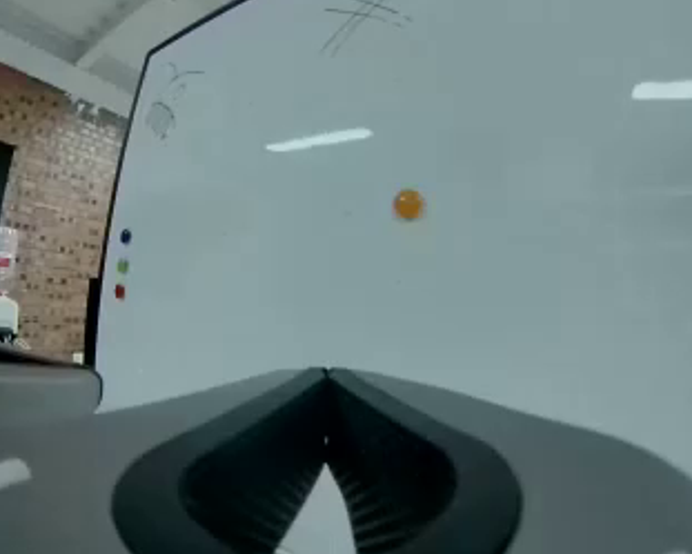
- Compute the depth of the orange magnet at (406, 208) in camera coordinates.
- Roughly 13.5 inches.
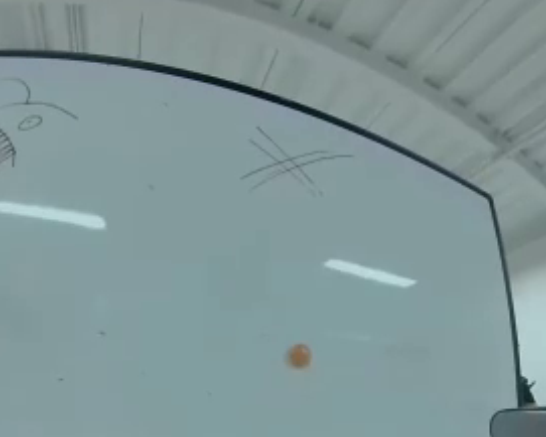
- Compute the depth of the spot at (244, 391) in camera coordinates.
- Roughly 12.7 inches.
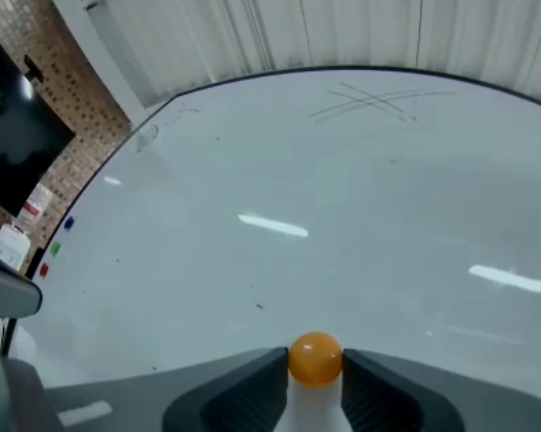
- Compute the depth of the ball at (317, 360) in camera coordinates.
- Roughly 3.9 inches.
